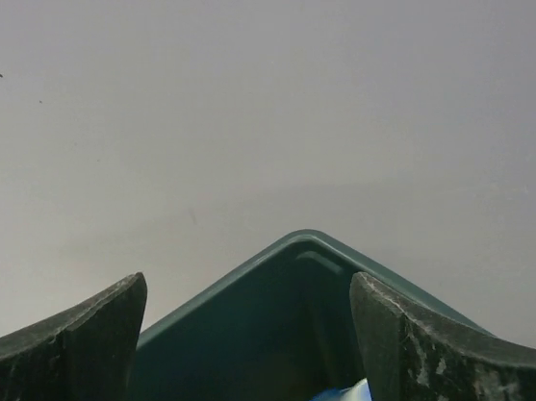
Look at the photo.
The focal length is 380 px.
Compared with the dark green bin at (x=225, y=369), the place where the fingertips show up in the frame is higher.
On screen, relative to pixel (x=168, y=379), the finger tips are higher.
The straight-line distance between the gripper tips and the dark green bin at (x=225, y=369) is 18.5 cm.
